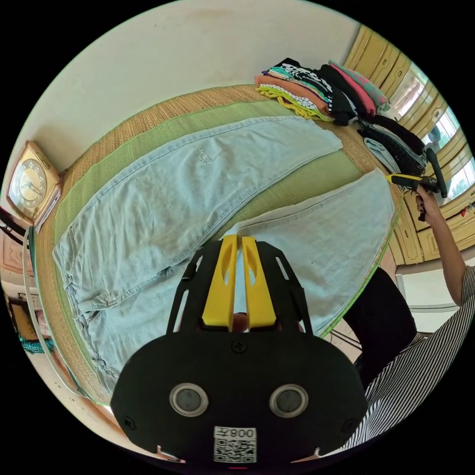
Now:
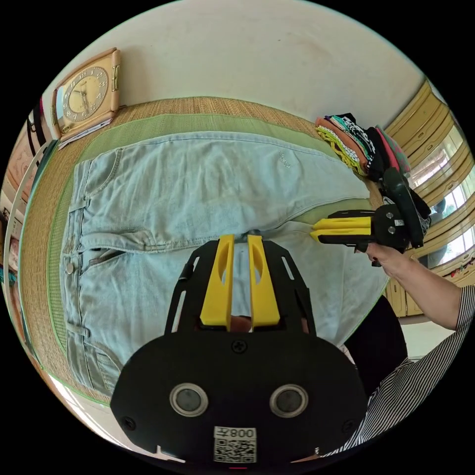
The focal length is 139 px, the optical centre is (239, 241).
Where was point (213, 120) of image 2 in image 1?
[131, 148]
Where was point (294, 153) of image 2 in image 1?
[217, 139]
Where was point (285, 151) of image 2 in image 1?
[205, 143]
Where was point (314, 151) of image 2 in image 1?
[250, 121]
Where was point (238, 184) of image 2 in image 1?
[152, 220]
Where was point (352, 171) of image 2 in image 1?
[312, 122]
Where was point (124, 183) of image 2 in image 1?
[83, 255]
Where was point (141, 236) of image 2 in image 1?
[104, 297]
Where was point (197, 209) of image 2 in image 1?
[125, 264]
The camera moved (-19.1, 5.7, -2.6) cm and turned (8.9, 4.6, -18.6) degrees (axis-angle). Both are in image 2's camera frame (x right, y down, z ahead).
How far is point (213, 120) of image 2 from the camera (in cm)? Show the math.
Match in image 1: (131, 148)
Lens distortion: too large to triangulate
Depth ≈ 37.5 cm
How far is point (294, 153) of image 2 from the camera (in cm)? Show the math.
Match in image 1: (217, 139)
Lens distortion: too large to triangulate
Depth ≈ 41.7 cm
